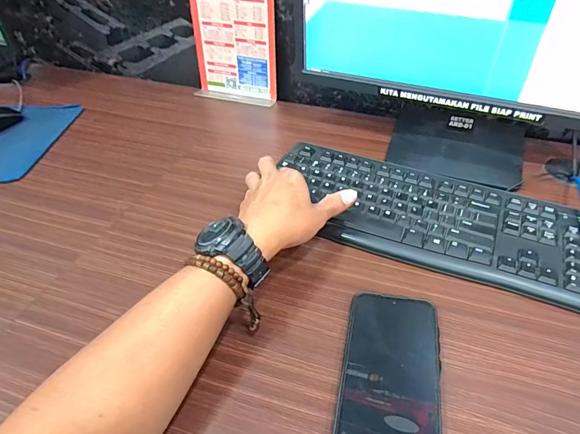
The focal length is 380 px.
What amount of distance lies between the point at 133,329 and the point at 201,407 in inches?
3.71

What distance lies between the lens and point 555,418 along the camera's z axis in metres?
0.28

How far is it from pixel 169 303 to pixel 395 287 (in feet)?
0.70

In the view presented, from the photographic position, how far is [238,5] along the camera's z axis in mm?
638

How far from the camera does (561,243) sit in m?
0.39

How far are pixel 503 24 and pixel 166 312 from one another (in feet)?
1.54

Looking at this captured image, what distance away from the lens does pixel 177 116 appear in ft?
2.31

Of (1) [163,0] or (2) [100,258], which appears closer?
(2) [100,258]

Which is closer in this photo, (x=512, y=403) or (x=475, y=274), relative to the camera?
(x=512, y=403)

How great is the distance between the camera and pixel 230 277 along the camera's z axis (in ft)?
1.00

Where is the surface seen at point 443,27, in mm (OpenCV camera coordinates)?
(197, -242, 468)

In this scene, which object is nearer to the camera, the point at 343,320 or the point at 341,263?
the point at 343,320

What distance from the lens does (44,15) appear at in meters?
0.83

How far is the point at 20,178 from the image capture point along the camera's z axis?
567 millimetres

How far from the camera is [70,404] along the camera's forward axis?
24.1cm

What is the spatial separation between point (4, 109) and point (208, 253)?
1.863 ft

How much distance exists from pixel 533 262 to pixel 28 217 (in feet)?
1.86

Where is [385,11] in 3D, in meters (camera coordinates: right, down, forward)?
(0.127, -0.268, 0.488)

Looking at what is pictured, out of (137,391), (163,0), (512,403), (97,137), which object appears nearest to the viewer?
(137,391)

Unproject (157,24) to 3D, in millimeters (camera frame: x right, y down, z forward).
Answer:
(-240, -357, 741)

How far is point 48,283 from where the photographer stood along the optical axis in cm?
41.9

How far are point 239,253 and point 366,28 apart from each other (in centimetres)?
37.3

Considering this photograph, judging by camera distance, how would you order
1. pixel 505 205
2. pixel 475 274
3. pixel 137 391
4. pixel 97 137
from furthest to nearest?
pixel 97 137, pixel 505 205, pixel 475 274, pixel 137 391
